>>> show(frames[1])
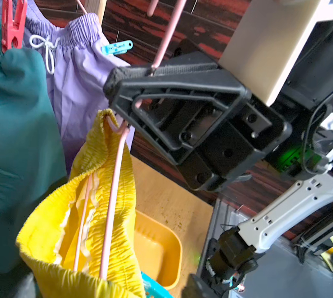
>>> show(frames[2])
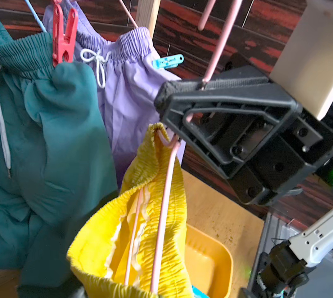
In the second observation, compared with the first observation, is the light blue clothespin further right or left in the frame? right
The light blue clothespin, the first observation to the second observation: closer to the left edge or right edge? right edge
